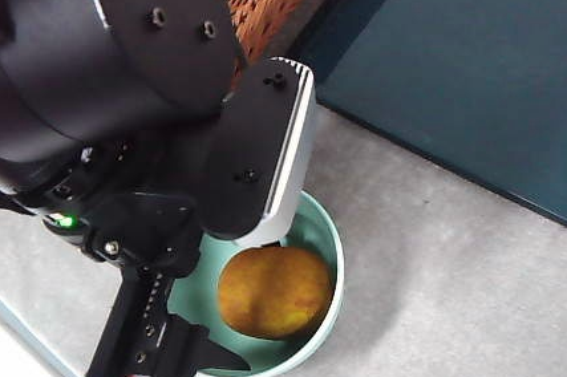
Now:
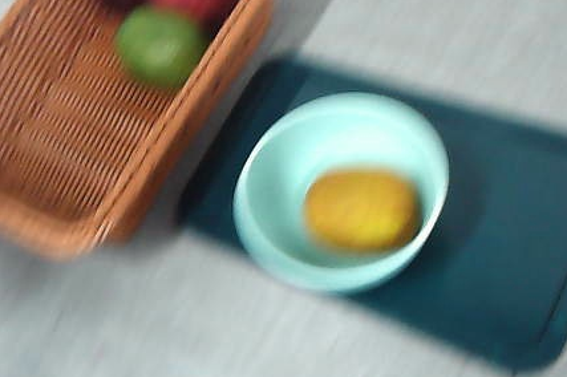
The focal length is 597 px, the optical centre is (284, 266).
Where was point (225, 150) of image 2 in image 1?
[339, 8]
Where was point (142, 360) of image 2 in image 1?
hidden
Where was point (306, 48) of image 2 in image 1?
out of view
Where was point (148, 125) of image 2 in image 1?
out of view
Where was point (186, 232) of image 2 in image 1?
hidden
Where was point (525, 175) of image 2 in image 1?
out of view
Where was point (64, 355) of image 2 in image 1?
hidden
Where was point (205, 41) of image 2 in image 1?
out of view
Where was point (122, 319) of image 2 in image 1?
hidden
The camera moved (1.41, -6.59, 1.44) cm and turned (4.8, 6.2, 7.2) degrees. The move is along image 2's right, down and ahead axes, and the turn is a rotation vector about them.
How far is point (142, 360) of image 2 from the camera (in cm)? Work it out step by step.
Same point in image 1: hidden, so can't triangulate
Depth ≈ 39.6 cm
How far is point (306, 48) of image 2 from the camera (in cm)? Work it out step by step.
Same point in image 1: out of view, so can't triangulate
Depth ≈ 46.0 cm
